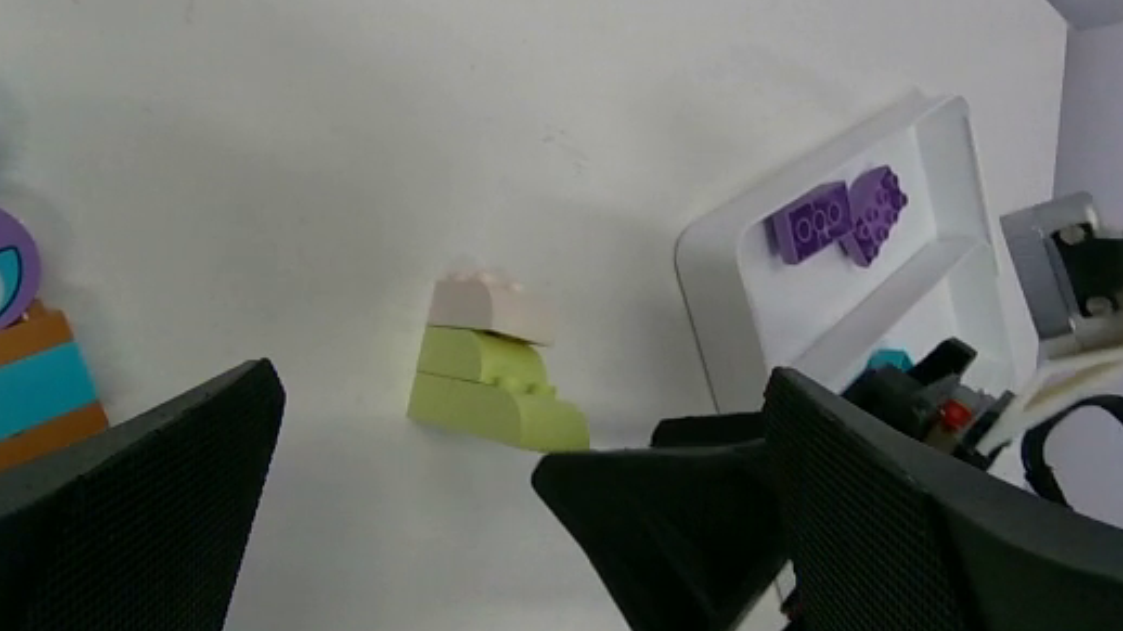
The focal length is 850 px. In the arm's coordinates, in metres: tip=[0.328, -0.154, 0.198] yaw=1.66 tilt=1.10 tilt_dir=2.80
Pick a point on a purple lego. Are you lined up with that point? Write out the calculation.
Purple lego: at (811, 220)
Where the gripper would land, going straight down: (193, 351)
Offset right in the image ≈ 0.329 m
Offset up in the image ≈ 0.073 m
Image right, in the arm's axes = (cos(yaw), sin(yaw)) = (cos(1.66), sin(1.66)) = (-0.089, 0.996)
Image up, in the arm's axes = (-sin(yaw), cos(yaw)) = (-0.996, -0.089)
Move = offset right * image right + offset up * image up = 0.329 * (-0.089, 0.996) + 0.073 * (-0.996, -0.089) = (-0.102, 0.321) m
New position = tip + move = (0.328, -0.154) + (-0.102, 0.321) = (0.226, 0.167) m
Length of the move = sqrt((-0.102)^2 + 0.321^2) = 0.337 m
Lined up (within 0.02 m)? 0.337 >= 0.02, so no
